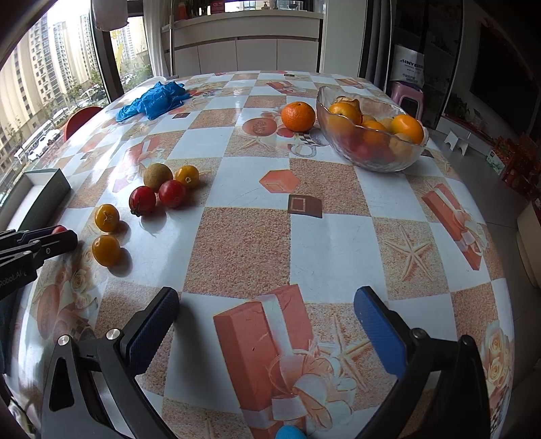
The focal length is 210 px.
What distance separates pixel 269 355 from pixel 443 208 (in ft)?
0.666

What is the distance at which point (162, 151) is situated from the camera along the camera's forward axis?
0.203 m

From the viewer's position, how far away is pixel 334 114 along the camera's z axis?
5.77 inches

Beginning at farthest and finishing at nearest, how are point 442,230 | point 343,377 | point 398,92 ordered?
point 398,92 → point 442,230 → point 343,377

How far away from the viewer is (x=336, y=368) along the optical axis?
0.088 meters

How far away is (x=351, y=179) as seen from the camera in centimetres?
17.1

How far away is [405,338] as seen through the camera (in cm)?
5.9

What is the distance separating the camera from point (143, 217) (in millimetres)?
147

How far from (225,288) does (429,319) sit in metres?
0.136

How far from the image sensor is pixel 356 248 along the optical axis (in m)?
0.130

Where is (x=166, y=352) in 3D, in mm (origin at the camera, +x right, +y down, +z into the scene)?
(-55, 68, 91)

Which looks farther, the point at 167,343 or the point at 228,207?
the point at 228,207

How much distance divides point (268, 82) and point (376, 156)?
13.01 inches

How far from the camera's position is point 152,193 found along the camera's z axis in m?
0.141

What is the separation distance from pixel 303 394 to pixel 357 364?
1.31 inches

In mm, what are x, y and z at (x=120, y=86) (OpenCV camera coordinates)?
(-941, -940, 853)

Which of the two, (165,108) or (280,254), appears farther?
(165,108)
